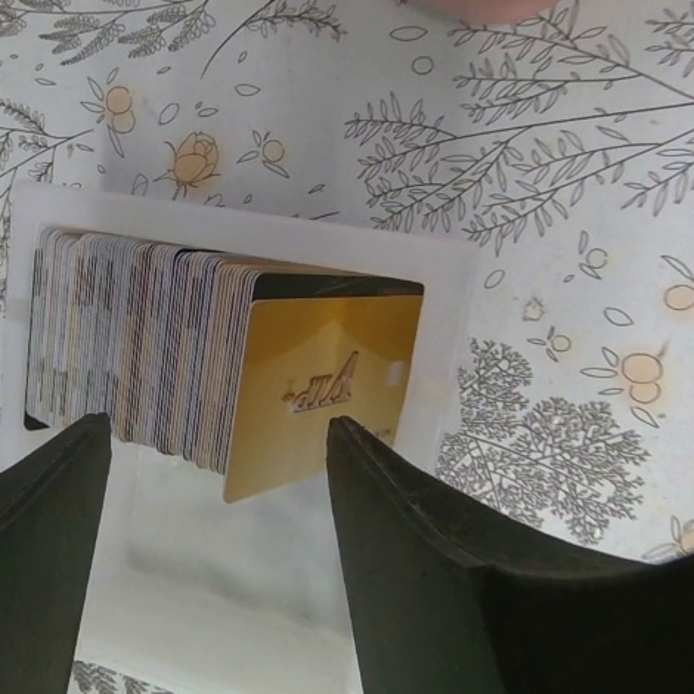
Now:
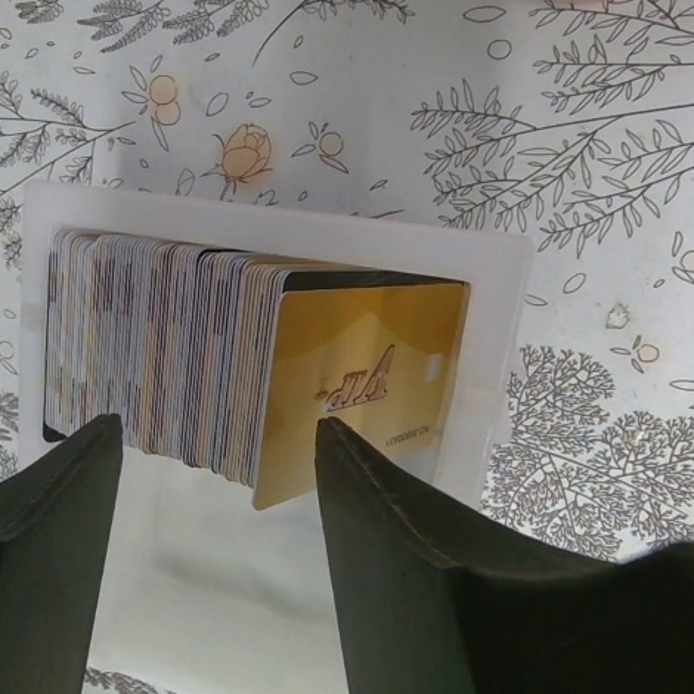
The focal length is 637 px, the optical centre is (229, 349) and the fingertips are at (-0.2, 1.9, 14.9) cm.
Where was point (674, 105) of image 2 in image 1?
[575, 117]
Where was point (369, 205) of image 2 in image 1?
[309, 208]
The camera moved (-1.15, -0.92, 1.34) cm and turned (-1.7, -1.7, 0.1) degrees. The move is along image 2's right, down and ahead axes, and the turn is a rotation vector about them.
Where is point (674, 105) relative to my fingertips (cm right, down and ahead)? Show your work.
Same point in image 1: (575, 117)
Lens distortion: small
With the camera's turn undone = (575, 117) rotated by (1.7, 1.7, -0.1) degrees = (604, 91)
Disparity in x = 604 - 674 = -70 px
Pixels from centre = 604 - 229 = 375 px
Depth = (focal length * move right - pixels from centre * move ahead) / disparity = (637 * (-1.15) - 375 * 1.34) / (-70) = (-732.55 - 502.5) / (-70) = -1235.05 / (-70) = 17.6 cm
Right of the camera ≈ 12.5 cm
Down from the camera ≈ -6.9 cm
From the fingertips = (right, down, depth) - fingertips = (12.5, -6.9, 17.6) - (-0.2, 1.9, 14.9) = (12.7, -8.8, 2.7) cm
Would the fingertips close on that exact spot? no
